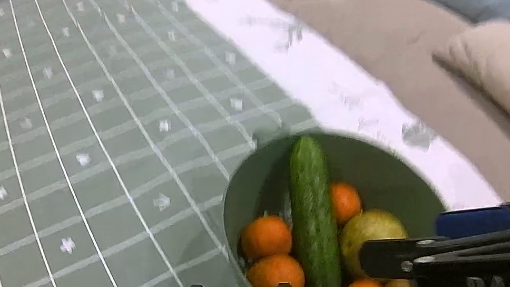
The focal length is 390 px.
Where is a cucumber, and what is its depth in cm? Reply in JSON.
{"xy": [314, 227], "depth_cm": 31.4}
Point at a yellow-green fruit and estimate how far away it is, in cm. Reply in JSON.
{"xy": [375, 225], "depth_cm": 31.2}
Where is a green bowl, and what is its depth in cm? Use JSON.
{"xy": [384, 182], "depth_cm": 34.9}
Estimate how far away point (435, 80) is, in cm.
57.2
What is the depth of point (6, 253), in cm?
31.8
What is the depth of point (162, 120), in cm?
44.1
